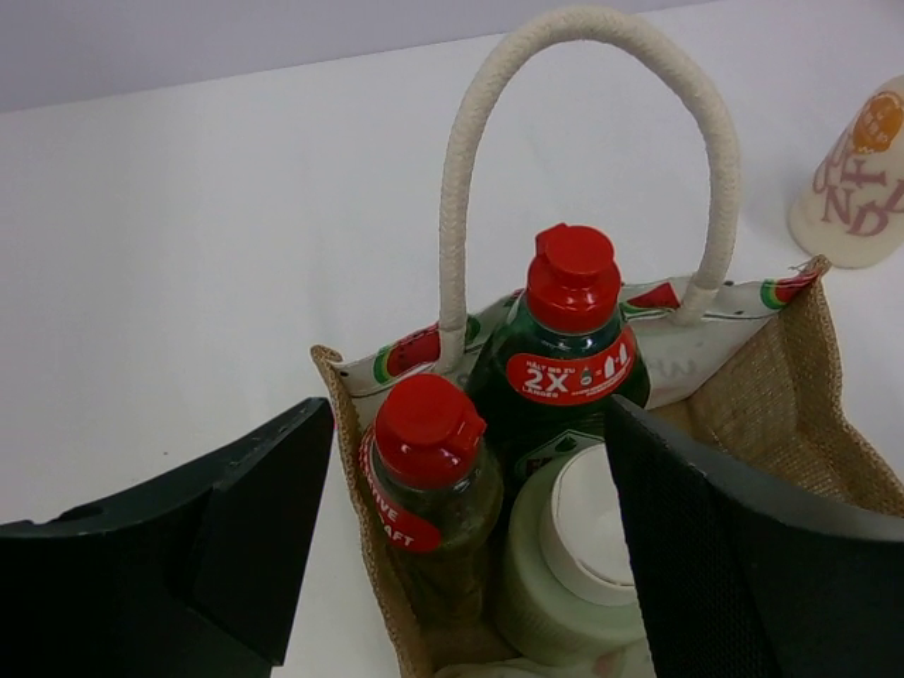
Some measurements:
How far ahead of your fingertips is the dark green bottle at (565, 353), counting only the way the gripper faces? 35 mm
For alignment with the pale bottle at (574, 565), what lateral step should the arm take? 35 mm right
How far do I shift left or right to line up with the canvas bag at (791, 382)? 139 mm right
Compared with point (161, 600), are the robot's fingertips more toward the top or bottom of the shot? top
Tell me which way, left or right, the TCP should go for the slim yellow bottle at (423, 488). left
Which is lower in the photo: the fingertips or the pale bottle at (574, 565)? the pale bottle at (574, 565)
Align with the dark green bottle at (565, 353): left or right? right
